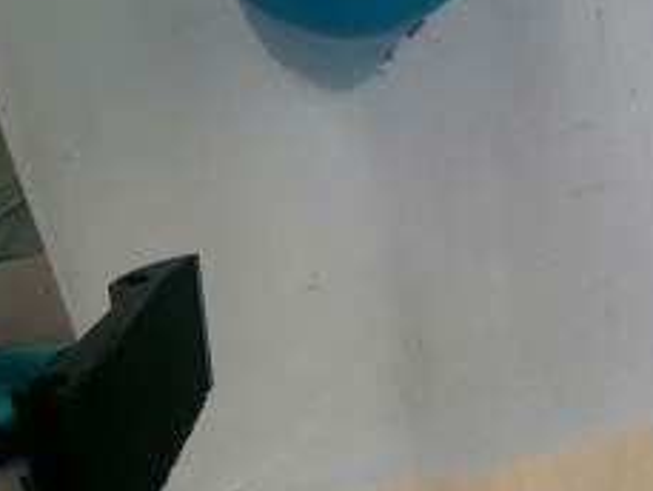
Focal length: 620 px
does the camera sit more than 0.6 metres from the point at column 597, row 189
No
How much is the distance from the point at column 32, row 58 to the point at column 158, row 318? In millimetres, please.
199 millimetres
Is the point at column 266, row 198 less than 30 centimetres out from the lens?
Yes
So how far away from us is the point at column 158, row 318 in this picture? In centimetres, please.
8.7 centimetres
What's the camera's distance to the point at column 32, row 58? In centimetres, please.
24.7 centimetres
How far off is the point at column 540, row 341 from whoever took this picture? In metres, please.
0.270 metres
